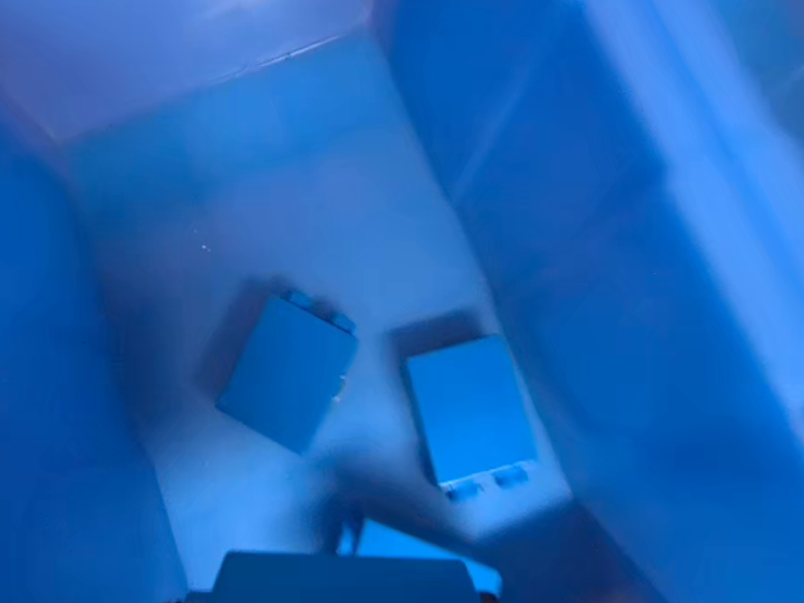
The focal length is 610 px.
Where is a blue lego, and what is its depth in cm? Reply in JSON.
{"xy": [294, 360], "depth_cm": 19.2}
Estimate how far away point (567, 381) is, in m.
0.170
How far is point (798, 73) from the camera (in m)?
0.224
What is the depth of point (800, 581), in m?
0.107
